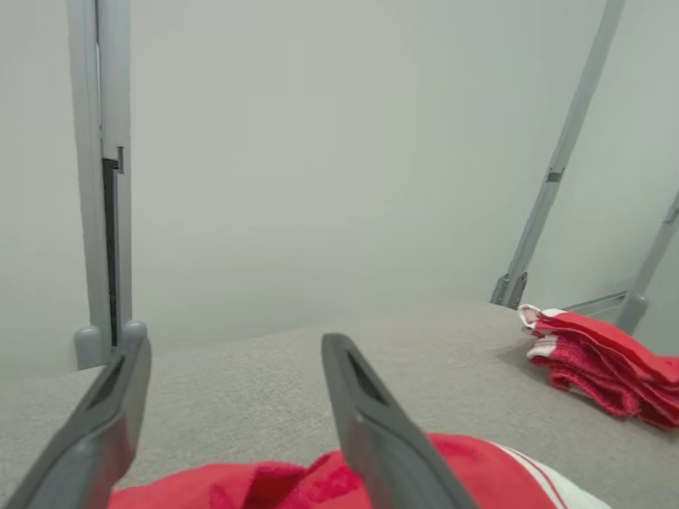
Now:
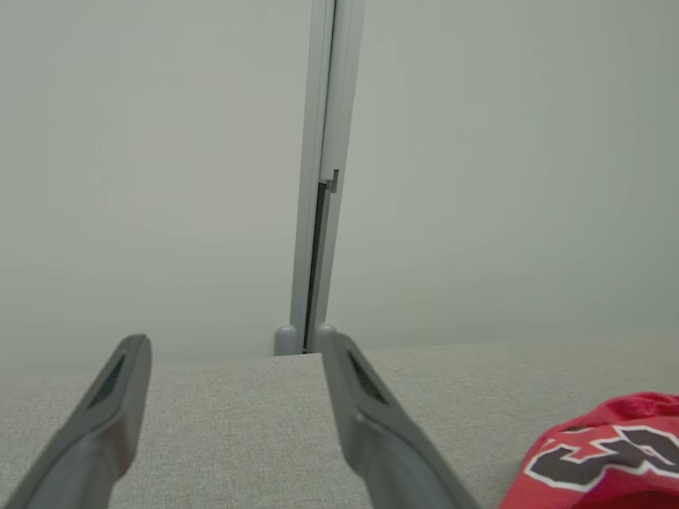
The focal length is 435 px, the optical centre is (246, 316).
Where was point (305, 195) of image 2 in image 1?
[86, 175]
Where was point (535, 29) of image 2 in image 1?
[318, 5]
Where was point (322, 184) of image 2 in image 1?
[108, 163]
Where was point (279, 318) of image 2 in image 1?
[77, 319]
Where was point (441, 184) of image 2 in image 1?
[239, 165]
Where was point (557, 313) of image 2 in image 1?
[360, 289]
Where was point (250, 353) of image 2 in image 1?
[51, 363]
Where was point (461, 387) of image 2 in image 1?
[235, 397]
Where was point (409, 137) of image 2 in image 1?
[199, 113]
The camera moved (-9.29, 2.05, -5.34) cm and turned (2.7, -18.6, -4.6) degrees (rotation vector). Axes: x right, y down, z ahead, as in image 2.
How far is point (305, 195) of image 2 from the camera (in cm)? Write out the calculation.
Match in image 1: (86, 175)
Lens distortion: small
With the camera's turn undone = (86, 175) rotated by (-2.7, 18.6, 4.6) degrees = (245, 199)
Shift in x = 245 - 305 = -60 px
Pixels from centre = 245 - 246 = -1 px
Depth = (focal length * move right - pixels from centre * move ahead) / shift = (435 * (-9.29) - (-1) * (-5.34)) / (-60) = (-4041.15 - 5.34) / (-60) = -4046.49 / (-60) = 67.4 cm
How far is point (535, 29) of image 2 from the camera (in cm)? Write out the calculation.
Match in image 1: (318, 5)
Lens distortion: too large to triangulate
Estimated depth ~ 59.9 cm
